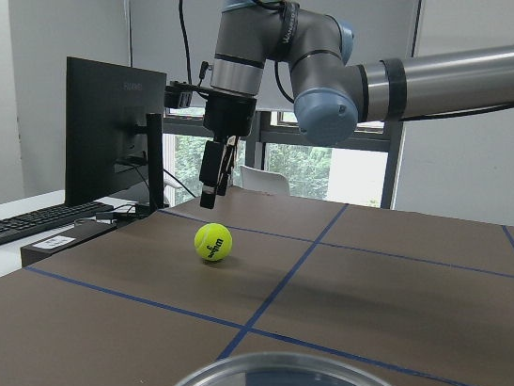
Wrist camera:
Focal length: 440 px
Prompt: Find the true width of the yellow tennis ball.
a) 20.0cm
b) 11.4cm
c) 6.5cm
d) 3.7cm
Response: c

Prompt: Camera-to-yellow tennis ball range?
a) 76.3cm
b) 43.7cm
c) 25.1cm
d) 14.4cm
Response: a

